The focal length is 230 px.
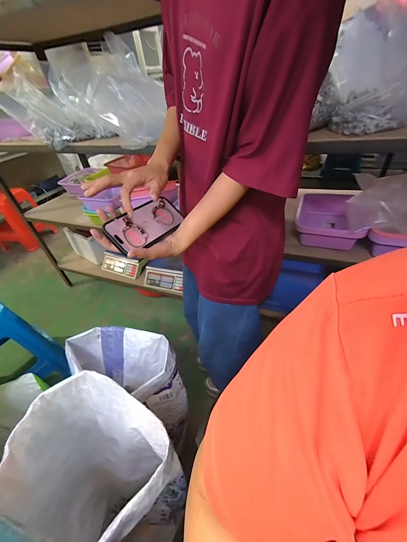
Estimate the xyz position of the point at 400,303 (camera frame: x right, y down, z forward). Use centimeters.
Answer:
(8.7, 1.4, 10.2)

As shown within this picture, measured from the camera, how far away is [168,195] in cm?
109.1

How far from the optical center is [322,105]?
0.577 m

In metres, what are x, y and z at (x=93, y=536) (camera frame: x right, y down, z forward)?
(-0.302, 0.731, 0.630)

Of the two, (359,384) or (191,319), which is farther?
(191,319)

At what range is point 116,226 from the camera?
38.6cm

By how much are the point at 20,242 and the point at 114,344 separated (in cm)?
205.0

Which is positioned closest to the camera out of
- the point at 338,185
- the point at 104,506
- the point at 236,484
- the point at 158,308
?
the point at 236,484

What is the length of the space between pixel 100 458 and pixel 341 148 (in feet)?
3.397

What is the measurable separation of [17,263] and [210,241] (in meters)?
2.192

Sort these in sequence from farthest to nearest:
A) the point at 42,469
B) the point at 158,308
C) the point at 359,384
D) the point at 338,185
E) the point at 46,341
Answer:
the point at 338,185
the point at 158,308
the point at 46,341
the point at 42,469
the point at 359,384

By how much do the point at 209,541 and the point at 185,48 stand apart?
636 mm

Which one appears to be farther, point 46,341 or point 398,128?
point 46,341

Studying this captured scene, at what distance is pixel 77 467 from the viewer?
0.586m

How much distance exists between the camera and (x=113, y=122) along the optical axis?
28.21 inches

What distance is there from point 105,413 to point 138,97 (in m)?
0.885

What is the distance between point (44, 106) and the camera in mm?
877

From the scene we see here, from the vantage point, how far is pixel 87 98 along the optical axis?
0.865 m

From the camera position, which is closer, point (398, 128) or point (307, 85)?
point (307, 85)

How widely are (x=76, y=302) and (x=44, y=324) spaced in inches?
10.56

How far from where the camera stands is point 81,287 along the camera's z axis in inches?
67.05

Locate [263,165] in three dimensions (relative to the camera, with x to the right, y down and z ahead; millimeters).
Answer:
(92, -162, 353)

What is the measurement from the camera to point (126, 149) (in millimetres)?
777
